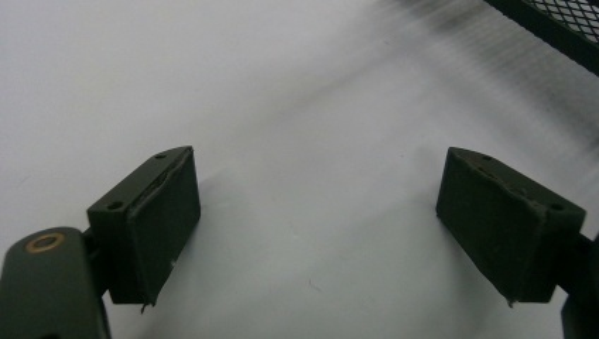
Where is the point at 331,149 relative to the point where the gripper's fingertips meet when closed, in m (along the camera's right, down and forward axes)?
(0.009, -0.005, 0.030)

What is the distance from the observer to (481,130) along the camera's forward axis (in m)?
0.142

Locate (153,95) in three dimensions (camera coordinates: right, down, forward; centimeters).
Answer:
(-7.2, -3.6, 14.9)

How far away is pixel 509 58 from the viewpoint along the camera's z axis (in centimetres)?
15.9

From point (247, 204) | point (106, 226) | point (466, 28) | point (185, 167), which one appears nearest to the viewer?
point (106, 226)

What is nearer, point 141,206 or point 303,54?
point 141,206

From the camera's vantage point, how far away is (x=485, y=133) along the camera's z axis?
0.463 ft

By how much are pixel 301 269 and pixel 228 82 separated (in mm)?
96

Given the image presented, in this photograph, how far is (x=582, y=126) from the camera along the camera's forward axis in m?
0.142

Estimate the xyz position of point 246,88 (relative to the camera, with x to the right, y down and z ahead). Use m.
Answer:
(-0.026, -0.040, 0.151)

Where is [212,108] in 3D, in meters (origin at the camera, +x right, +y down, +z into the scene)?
(-0.042, -0.030, 0.147)

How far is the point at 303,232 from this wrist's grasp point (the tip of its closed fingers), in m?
0.033

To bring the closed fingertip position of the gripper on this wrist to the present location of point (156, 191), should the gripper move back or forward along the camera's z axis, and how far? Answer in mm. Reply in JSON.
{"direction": "back", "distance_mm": 30}

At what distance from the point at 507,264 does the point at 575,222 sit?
0.018 m

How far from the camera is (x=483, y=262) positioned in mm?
87

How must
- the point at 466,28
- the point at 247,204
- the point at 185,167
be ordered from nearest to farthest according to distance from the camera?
the point at 185,167, the point at 247,204, the point at 466,28

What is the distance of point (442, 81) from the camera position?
0.503 feet

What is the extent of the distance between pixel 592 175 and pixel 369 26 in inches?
4.98

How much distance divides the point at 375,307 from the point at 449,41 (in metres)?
0.141

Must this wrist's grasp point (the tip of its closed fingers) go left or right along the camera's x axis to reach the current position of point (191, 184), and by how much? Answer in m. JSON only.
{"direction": "left", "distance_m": 0.039}

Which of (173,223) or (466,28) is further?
(466,28)

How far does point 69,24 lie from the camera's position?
0.169m

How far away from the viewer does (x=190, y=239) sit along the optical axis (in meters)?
0.122

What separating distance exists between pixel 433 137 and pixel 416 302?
7.2 cm

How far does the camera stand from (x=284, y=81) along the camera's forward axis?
0.504ft

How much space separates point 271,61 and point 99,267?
0.403 feet
